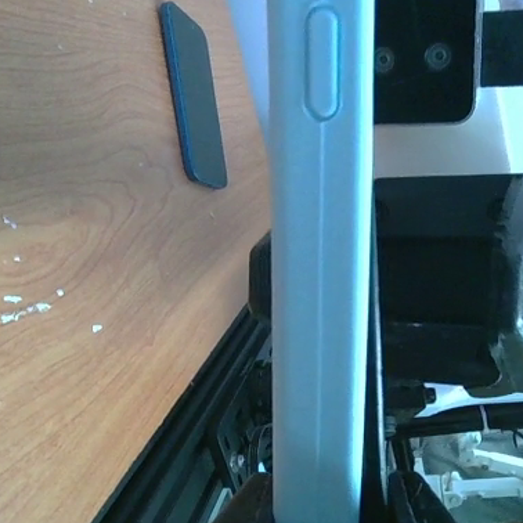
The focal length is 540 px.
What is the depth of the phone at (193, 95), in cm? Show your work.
Actual span ≈ 15.1 cm
Edges: (180, 8), (207, 186)
Span in pixels = √((207 − 180)² + (186 − 8)²) = 180 px
Depth = focal length × actual span ÷ span in pixels = 540 × 15.1 ÷ 180 = 45.3 cm
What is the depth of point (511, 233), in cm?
11.8
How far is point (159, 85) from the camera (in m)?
0.417
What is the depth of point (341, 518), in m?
0.075
